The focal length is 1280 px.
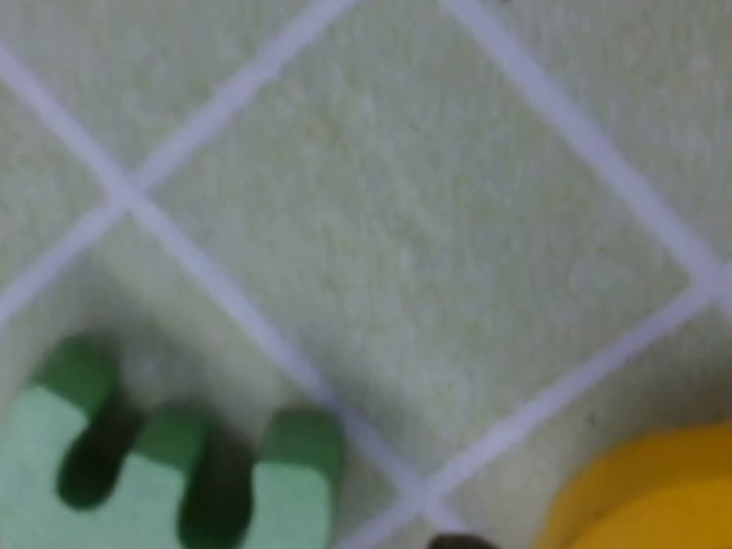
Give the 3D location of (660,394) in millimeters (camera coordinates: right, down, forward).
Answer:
(30, 12, 138)

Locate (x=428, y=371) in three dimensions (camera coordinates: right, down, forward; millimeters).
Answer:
(7, 10, 138)

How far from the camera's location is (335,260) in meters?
0.135

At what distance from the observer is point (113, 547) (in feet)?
0.440

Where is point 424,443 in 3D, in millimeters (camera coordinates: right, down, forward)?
(6, 18, 141)

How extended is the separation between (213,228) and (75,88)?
0.067ft

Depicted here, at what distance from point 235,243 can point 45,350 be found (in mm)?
25

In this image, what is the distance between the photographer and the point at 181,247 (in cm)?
13.5

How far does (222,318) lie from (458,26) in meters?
0.039

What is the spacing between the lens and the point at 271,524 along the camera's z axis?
0.432 ft

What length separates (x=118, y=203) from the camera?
0.439 feet

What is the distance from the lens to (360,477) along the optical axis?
143 mm

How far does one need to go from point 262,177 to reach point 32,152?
2.5 centimetres

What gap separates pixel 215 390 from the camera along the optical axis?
0.141 metres

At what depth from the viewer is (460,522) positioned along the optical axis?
0.473 ft

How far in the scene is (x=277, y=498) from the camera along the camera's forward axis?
13.1 centimetres

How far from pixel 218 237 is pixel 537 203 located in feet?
0.108
